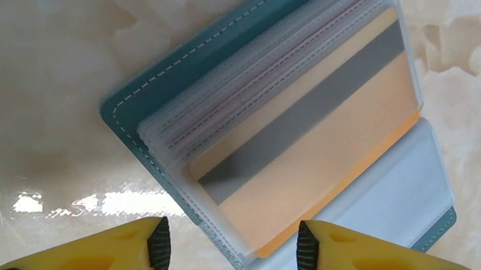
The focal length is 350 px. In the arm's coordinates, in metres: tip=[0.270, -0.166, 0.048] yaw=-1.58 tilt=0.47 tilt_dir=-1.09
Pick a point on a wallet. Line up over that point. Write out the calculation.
Wallet: pixel (275, 121)
Where the gripper would land: (213, 207)
Error right in the image ≈ 0.021 m
Error up in the image ≈ 0.026 m
Image right, in the arm's axes = (cos(yaw), sin(yaw)) = (cos(-1.58), sin(-1.58)) = (-0.009, -1.000)
Image up, in the arm's axes = (-sin(yaw), cos(yaw)) = (1.000, -0.009)
Move = error right · image right + error up · image up = 0.021 · (-0.009, -1.000) + 0.026 · (1.000, -0.009) = (0.026, -0.021) m
New position = tip + move = (0.270, -0.166) + (0.026, -0.021) = (0.296, -0.187) m
Length of the move = √(0.026² + (-0.021)²) = 0.033 m
Already lined up (within 0.02 m)? 0.033 ≥ 0.02, so no
